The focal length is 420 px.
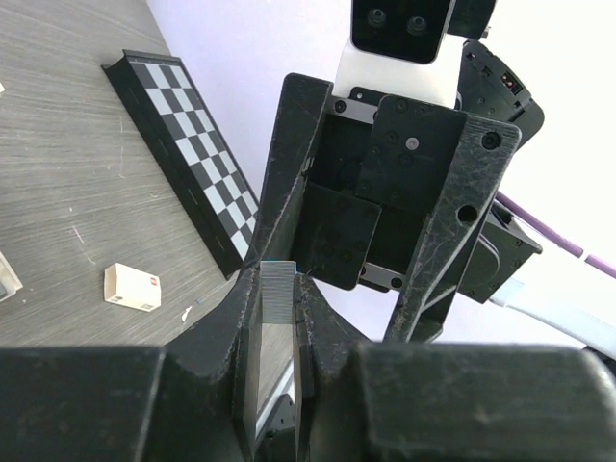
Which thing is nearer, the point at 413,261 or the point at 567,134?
the point at 413,261

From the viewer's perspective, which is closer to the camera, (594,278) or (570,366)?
(570,366)

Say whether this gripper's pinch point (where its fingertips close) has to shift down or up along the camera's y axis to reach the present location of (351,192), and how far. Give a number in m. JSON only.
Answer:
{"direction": "up", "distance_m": 0.038}

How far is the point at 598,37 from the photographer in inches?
23.73

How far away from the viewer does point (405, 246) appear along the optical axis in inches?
8.27

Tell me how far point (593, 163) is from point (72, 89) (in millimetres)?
701

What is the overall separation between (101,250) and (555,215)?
63.7cm

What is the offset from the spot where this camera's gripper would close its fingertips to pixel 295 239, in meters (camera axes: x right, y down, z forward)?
(0.006, -0.015, 0.061)

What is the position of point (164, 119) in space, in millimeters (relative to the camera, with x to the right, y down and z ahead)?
(-179, -138, 506)

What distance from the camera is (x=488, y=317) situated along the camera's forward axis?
0.69 metres

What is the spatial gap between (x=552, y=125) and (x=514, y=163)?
72 mm

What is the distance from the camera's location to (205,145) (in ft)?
1.93

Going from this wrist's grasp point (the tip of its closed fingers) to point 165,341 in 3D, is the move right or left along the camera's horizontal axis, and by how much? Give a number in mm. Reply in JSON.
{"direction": "left", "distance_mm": 130}

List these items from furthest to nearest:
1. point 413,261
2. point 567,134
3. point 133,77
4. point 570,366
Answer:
1. point 567,134
2. point 133,77
3. point 413,261
4. point 570,366

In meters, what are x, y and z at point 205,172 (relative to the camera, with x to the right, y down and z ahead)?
(-0.139, -0.078, 0.553)

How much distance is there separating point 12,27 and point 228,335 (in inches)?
18.04

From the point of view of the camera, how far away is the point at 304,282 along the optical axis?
0.13 metres

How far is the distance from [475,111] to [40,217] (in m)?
0.33

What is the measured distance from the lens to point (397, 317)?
6.11 inches

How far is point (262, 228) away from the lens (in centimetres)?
17.1

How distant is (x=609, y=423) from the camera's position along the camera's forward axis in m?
0.03

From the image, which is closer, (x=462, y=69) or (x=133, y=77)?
(x=462, y=69)

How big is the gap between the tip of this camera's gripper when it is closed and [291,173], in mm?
56

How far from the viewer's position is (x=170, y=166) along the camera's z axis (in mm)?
522

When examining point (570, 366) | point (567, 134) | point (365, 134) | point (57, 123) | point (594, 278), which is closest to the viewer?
point (570, 366)

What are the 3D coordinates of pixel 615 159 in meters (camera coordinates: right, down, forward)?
(0.443, -0.104, 0.625)

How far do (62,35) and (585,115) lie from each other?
2.304 feet
